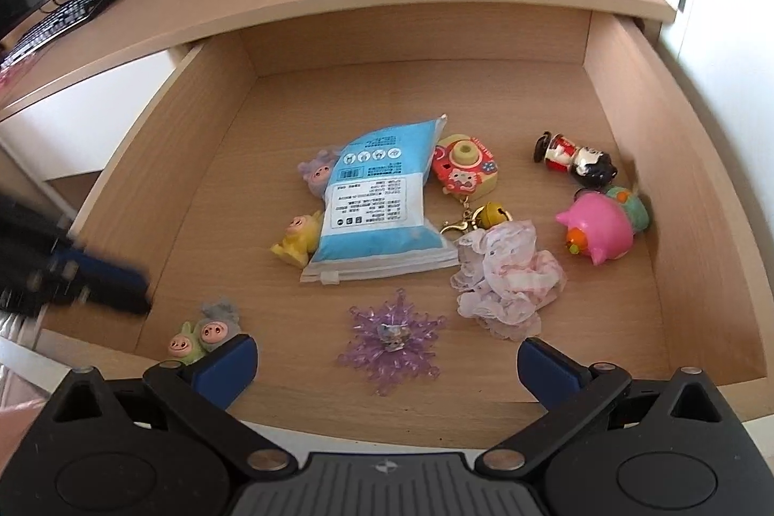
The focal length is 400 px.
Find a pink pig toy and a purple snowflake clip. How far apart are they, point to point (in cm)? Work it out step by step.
Pink pig toy: at (599, 226), depth ≈ 26.1 cm
Purple snowflake clip: at (394, 340), depth ≈ 28.0 cm
Difference across the image ≈ 17.3 cm
Depth difference = 28.0 - 26.1 = 1.9 cm
Total distance = √(difference across the image² + depth difference²) = √(17.3² + 1.9²) = 17.4 cm
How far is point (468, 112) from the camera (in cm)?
38.8
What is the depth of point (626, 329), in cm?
24.9
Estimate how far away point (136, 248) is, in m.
0.323
